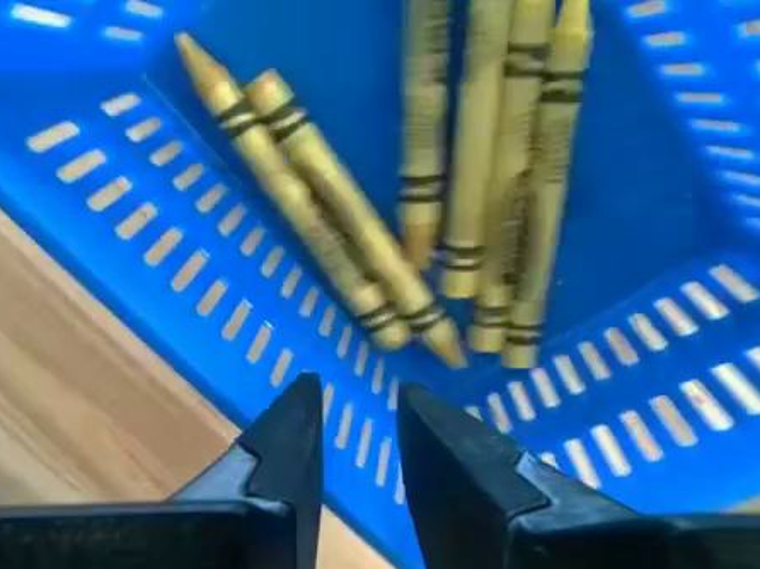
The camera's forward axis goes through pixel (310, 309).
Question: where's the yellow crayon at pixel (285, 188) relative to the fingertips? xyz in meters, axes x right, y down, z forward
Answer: (-0.019, -0.048, 0.029)

